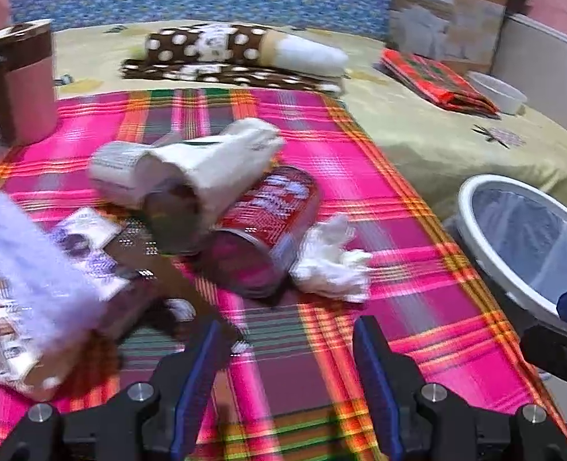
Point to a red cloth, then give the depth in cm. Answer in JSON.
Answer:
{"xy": [434, 82], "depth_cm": 84.0}

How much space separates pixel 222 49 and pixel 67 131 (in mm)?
449

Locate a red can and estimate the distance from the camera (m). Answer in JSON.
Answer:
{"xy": [268, 228], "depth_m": 0.192}

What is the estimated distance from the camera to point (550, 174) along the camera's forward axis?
70.0 centimetres

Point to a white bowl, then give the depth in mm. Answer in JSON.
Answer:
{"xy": [500, 93], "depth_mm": 937}

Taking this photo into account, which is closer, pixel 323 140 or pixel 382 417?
pixel 382 417

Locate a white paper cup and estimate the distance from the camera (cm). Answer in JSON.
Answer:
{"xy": [204, 177], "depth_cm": 18.2}

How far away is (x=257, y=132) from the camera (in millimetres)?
215

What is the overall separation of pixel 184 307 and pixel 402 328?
0.431ft

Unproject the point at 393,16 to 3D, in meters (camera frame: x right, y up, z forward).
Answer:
(0.456, 0.889, 1.233)

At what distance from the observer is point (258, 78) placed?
0.705 m

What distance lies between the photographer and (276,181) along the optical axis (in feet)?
0.737

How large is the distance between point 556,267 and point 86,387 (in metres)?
0.525

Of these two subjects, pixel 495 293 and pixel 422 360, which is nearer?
pixel 422 360

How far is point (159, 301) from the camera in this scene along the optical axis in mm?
200

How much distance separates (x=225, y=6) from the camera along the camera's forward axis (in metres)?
1.168

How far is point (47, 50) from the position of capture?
281mm

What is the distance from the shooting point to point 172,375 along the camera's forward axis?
0.274ft

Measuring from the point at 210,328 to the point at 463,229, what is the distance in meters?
0.274

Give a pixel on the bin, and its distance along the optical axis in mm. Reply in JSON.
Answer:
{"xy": [543, 251], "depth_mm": 396}

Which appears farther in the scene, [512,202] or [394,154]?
[394,154]

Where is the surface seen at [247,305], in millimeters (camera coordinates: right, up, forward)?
(-22, -45, 208)

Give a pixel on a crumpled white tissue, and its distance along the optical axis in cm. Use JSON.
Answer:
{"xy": [333, 263], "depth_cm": 20.5}
